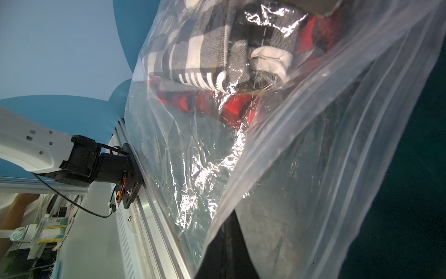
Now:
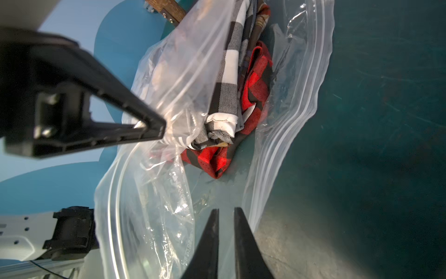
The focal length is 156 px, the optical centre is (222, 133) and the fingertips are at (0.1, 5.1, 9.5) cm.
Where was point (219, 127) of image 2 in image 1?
[265, 67]
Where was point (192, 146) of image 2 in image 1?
[223, 88]
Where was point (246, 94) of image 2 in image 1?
[311, 29]
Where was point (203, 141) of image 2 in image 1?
[242, 82]
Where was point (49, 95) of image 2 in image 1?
out of view
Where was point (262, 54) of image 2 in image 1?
out of view
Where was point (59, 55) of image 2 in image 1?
out of view
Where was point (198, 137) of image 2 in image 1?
[235, 75]
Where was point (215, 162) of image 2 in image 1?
[245, 114]
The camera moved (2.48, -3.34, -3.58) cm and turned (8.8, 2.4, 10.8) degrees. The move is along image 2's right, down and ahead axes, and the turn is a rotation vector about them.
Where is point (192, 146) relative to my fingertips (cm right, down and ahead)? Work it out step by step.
In image 1: (223, 88)
Lens distortion: small, but non-square pixels can throw off triangulation
Depth by eye ≈ 21.6 cm
Right of the camera = (x - centre x) · depth / focal length = (192 - 222) · 21.6 / 156 = -4.2 cm
Down from the camera = (y - centre y) · depth / focal length = (146 - 133) · 21.6 / 156 = 1.8 cm
Offset = (right, down, depth) - fingertips = (-4.2, 1.8, 21.6) - (0.1, 5.1, 9.5) = (-4.3, -3.3, 12.1) cm
Between the fingers? no
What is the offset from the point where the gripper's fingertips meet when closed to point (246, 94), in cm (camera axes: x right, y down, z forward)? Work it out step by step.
In image 1: (311, 29)
Lens distortion: small
With the camera's turn undone = (311, 29) rotated by (-8.8, -2.4, -10.8) degrees = (279, 50)
Parallax in y = 50 - 94 = -44 px
Pixels from centre = 50 - 133 = -83 px
Depth = (focal length · move down - pixels from centre · move ahead) / parallax = (156 · (-3.34) - (-83) · (-3.58)) / (-44) = (-521.04 - 297.14) / (-44) = -818.18 / (-44) = 18.6 cm
Right of the camera ≈ 2.9 cm
Down from the camera ≈ -4.3 cm
Offset = (right, down, depth) - fingertips = (2.9, -4.3, 18.6) - (0.1, 5.1, 9.5) = (2.8, -9.4, 9.1) cm
Between the fingers? no
